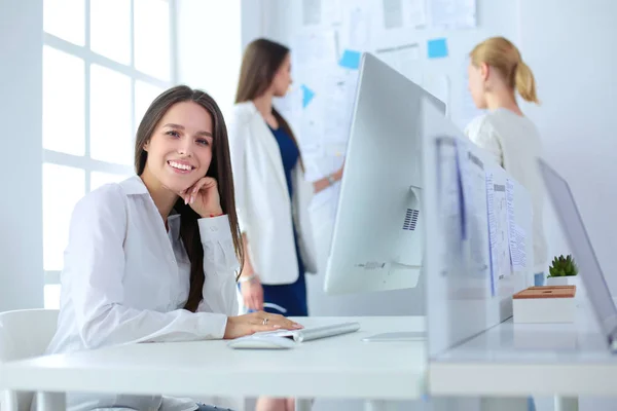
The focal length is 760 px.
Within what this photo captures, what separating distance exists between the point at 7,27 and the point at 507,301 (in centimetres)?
161

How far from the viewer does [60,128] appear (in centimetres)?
274

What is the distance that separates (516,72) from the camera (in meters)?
3.18

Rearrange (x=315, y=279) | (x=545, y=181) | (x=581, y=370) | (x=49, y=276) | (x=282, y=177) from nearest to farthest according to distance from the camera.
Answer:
(x=581, y=370), (x=545, y=181), (x=49, y=276), (x=282, y=177), (x=315, y=279)

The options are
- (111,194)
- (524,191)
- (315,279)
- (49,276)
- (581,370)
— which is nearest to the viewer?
(581,370)

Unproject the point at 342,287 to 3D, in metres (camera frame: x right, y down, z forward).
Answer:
(0.05, 0.12, 1.16)

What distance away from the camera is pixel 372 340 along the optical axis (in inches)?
49.9

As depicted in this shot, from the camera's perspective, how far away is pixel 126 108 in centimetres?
327

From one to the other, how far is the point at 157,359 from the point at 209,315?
38cm

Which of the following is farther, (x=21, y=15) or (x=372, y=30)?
(x=372, y=30)

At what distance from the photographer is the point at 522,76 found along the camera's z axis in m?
3.23

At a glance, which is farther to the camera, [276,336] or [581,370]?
[276,336]

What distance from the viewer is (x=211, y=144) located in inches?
74.9

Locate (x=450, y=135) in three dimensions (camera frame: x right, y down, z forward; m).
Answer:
(0.19, -0.09, 1.01)

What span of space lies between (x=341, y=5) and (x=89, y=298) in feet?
9.38

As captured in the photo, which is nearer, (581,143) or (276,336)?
(276,336)

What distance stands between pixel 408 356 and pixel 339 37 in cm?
309

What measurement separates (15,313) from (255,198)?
1.64 m

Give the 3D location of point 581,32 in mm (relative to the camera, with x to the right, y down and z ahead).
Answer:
(1246, -791, 3482)

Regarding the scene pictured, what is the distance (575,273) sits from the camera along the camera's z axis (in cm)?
247

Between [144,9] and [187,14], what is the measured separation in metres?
0.35

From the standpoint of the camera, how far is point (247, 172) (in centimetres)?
316

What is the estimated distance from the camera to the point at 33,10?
2328 millimetres
